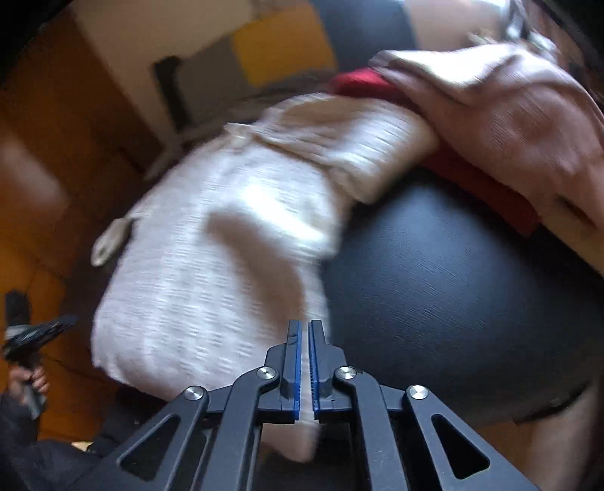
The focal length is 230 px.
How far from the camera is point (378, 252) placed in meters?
0.199

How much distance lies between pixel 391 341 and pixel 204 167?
0.426 meters

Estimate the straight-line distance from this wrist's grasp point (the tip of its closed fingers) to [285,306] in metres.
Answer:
0.063

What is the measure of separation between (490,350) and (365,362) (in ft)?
0.323

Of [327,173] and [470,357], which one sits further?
[327,173]

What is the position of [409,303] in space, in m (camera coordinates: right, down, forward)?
(0.084, 0.035, 0.164)

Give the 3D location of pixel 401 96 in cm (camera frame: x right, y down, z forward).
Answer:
(13.6, -22.0, 23.6)

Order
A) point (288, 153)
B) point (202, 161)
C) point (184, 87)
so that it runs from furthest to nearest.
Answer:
point (184, 87), point (202, 161), point (288, 153)

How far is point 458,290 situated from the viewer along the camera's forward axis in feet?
0.501

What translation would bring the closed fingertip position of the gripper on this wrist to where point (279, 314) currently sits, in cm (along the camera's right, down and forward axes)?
(-1.9, 1.1, 6.0)

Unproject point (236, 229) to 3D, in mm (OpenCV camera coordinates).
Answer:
(-71, -32, 244)

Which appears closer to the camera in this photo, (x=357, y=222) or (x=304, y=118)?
(x=357, y=222)

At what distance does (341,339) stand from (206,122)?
47.24 inches

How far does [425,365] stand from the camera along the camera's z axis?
0.439 ft

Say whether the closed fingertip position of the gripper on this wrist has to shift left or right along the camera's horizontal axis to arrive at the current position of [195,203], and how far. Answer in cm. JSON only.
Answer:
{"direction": "left", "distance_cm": 16.3}

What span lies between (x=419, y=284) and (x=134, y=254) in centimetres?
43.2

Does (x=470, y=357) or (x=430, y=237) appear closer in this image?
(x=470, y=357)

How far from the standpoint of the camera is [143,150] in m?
1.117

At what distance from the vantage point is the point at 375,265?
19.3cm

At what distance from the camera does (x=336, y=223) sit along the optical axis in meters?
0.232

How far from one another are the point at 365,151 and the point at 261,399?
251 mm

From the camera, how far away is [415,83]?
0.208m

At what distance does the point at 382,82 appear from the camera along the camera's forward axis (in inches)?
9.37

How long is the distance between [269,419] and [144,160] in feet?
5.298

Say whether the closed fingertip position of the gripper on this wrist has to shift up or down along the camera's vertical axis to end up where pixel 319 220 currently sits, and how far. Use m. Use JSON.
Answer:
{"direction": "up", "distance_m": 0.075}

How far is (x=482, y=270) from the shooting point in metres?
0.152

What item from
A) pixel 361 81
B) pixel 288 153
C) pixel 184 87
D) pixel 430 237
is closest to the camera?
pixel 430 237
